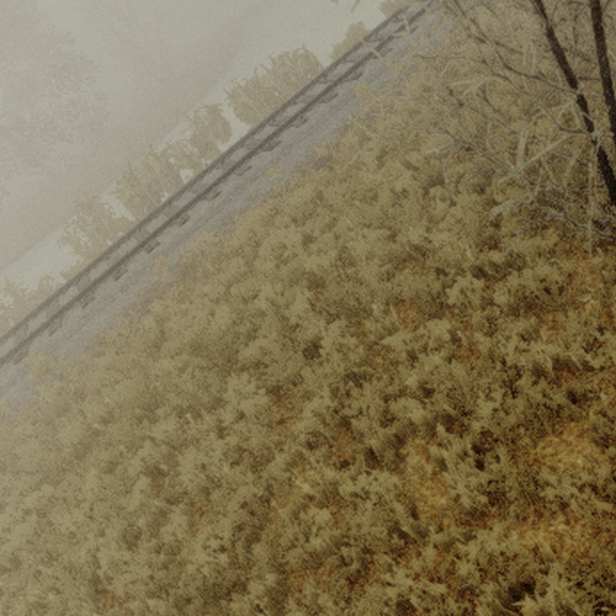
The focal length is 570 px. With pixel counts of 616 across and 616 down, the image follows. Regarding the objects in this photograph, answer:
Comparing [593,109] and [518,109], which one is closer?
[593,109]

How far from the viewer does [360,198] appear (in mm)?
10477

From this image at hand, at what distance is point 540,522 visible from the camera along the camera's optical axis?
5.24m

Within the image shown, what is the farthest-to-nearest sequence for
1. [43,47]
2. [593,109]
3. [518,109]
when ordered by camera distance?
[43,47] → [518,109] → [593,109]

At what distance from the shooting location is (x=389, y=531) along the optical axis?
5.65m

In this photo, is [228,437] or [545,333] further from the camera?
[228,437]

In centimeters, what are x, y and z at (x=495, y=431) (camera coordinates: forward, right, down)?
(576, 172, 110)

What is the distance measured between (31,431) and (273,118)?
10.1 meters

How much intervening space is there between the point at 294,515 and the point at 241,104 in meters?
15.2

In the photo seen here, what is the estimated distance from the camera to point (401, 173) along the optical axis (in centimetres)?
1022

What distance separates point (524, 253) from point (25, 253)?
977 inches

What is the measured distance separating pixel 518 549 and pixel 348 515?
155 cm

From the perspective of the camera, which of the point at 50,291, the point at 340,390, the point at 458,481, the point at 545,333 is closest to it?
the point at 458,481

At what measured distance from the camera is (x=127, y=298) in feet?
41.3

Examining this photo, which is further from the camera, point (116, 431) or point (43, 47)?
point (43, 47)

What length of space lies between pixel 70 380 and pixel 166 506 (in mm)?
5292

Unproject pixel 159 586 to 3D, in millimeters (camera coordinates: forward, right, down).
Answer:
(6579, -1658, 2976)

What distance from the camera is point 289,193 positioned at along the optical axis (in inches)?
456

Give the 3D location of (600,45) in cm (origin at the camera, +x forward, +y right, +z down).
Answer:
(471, 241, -219)

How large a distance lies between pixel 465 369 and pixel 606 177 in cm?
271

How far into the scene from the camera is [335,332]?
769 centimetres

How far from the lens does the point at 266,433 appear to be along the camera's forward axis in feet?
25.2
